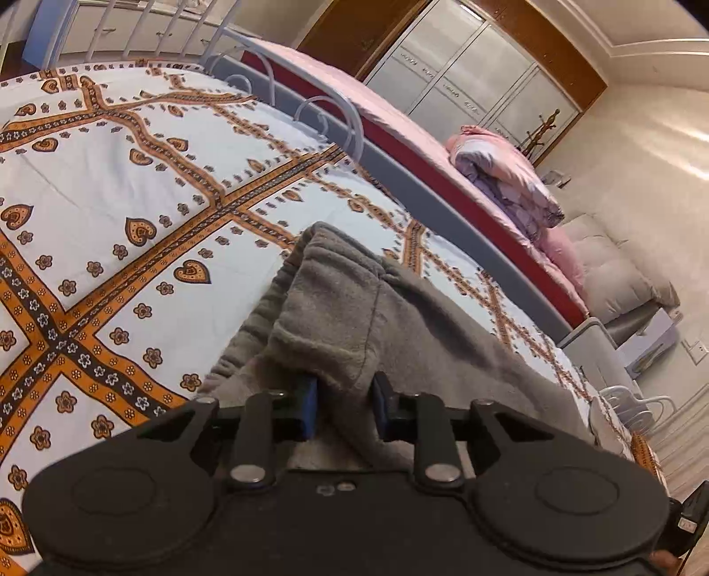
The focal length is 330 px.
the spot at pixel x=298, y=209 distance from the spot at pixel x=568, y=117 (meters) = 4.09
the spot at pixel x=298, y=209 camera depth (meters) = 0.34
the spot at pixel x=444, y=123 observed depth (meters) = 3.19
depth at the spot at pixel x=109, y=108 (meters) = 0.24
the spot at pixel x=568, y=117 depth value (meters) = 2.75
